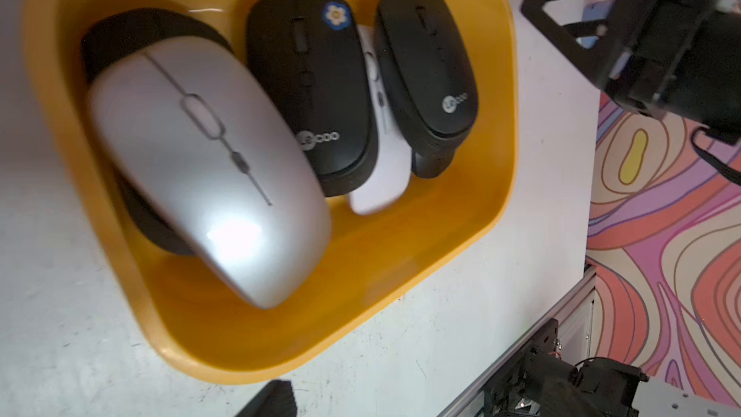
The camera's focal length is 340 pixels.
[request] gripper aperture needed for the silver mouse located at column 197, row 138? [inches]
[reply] 2.2
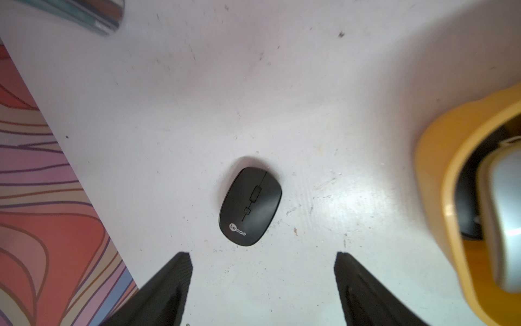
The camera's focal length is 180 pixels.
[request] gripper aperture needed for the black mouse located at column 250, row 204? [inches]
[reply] 2.2
